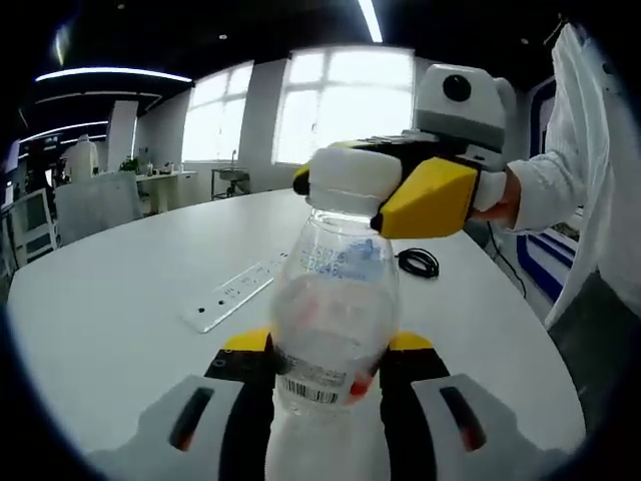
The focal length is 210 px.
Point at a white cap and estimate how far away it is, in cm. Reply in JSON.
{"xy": [351, 179], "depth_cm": 6.3}
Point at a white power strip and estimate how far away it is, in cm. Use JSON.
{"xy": [207, 313], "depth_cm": 23.8}
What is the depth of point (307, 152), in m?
2.540
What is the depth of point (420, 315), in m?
0.296
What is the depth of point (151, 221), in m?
0.519
